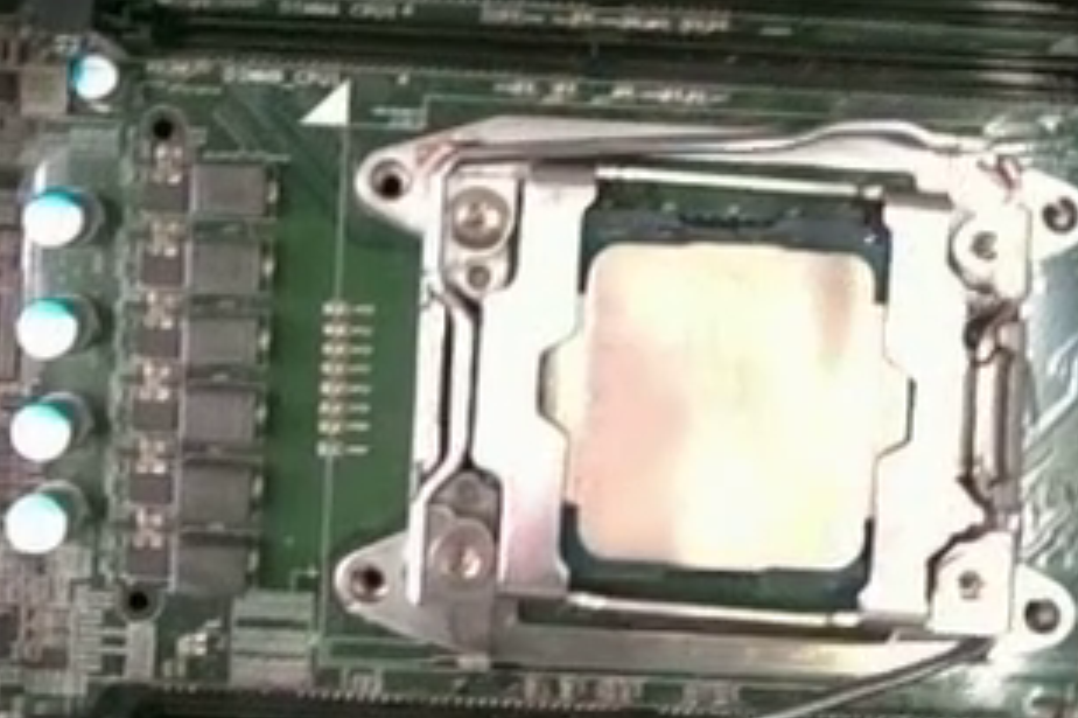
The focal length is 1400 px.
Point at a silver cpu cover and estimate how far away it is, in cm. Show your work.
Position in the image: (677, 408)
Opposite edges: (417, 380), (1018, 412)
Apparent span = √((1018 − 417)² + (412 − 380)²) = 602 px
Actual span ≈ 8.2 cm
Depth = focal length × actual span ÷ apparent span = 1400 × 8.2 ÷ 602 = 19.1 cm
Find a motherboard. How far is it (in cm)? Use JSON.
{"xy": [383, 250], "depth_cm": 19.4}
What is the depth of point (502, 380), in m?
0.188
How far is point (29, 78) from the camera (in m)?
0.192
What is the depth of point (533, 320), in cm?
18.8
